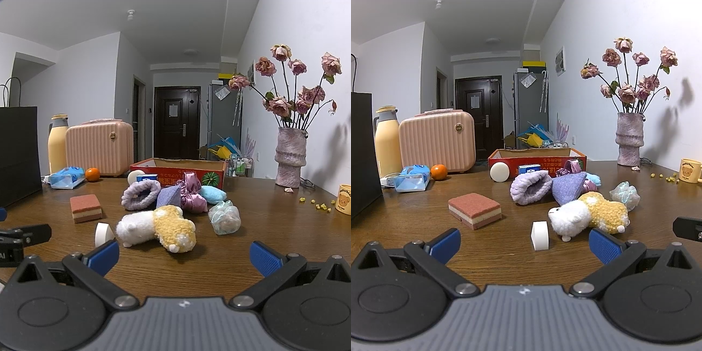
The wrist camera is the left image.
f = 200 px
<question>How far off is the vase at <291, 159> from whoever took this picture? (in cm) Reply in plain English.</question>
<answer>That's 69.2 centimetres.</answer>
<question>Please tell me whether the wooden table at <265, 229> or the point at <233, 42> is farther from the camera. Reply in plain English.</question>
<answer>The point at <233, 42> sits farther back.</answer>
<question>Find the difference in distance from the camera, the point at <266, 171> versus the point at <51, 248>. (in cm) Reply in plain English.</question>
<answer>143.1 centimetres more distance.</answer>
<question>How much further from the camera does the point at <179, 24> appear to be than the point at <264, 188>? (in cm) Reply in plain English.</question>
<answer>Around 182.5 centimetres, I think.</answer>
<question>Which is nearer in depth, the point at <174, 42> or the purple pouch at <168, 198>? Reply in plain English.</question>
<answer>The purple pouch at <168, 198> sits closer.</answer>
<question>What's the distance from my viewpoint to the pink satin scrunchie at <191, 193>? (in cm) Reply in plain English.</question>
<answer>Looks like 47.3 centimetres.</answer>
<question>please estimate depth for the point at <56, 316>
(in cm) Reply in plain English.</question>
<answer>3.9 centimetres or so.</answer>
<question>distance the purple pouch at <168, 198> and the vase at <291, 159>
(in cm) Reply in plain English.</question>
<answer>Looks like 55.4 centimetres.</answer>
